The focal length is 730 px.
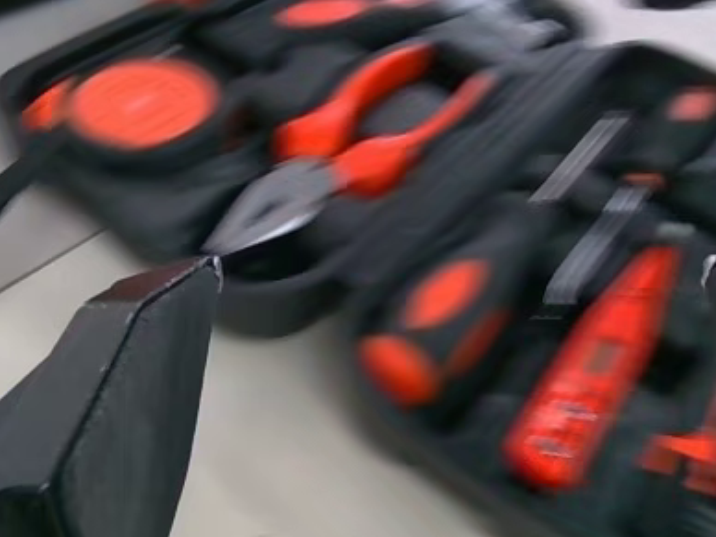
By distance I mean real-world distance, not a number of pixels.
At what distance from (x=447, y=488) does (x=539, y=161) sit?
128 millimetres

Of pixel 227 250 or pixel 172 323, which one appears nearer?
pixel 172 323

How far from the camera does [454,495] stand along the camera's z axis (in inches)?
7.87

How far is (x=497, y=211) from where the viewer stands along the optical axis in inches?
9.45

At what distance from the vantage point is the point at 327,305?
216 millimetres

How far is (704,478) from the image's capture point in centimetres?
19.0

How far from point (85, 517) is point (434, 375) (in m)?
0.13

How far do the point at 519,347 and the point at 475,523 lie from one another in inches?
2.02

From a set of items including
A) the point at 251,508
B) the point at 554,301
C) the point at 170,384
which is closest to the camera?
the point at 170,384

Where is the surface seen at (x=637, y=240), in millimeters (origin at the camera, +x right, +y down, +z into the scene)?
(98, -10, 248)

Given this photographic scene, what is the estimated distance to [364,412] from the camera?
0.700 feet

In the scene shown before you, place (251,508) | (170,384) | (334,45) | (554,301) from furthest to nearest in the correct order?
(334,45) → (554,301) → (251,508) → (170,384)

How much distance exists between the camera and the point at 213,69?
10.81 inches

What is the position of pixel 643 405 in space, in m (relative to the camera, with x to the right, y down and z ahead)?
(0.082, 0.040, 0.205)

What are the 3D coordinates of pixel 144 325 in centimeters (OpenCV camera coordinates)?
(-2.2, 0.6, 7.8)

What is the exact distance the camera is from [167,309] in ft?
0.28

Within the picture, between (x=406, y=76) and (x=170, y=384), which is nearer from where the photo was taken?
(x=170, y=384)

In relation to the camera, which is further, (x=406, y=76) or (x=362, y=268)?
(x=406, y=76)

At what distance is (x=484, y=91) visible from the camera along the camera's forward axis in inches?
11.38

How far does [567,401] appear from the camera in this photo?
0.641 feet

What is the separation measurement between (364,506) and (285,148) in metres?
0.12

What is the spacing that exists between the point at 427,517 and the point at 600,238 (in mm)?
114

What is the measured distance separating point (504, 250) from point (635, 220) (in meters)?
0.06
